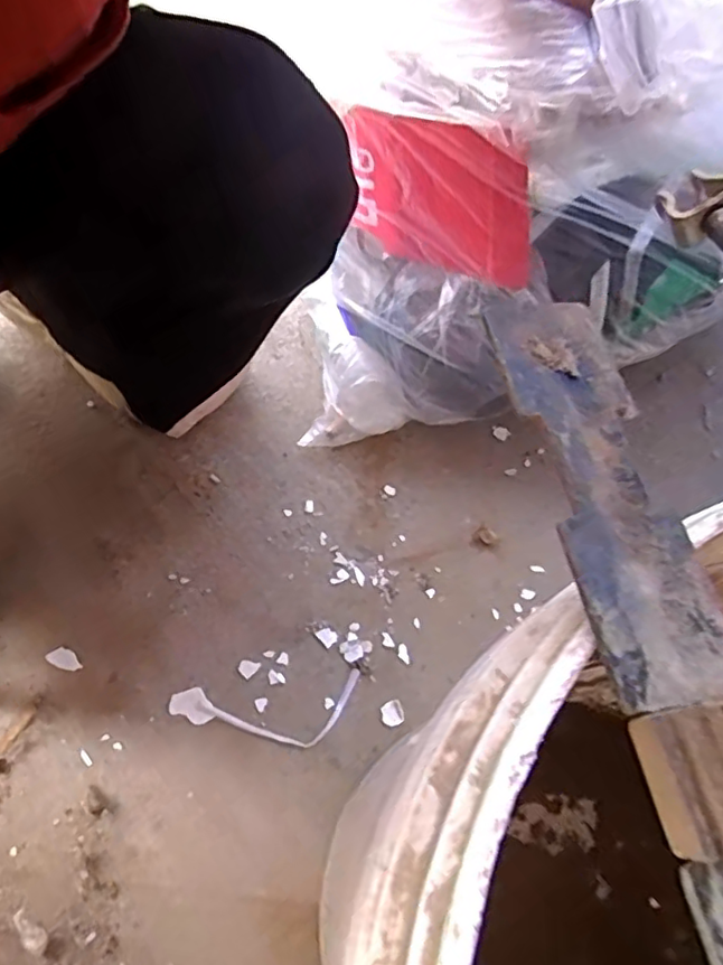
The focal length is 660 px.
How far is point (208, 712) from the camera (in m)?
0.49
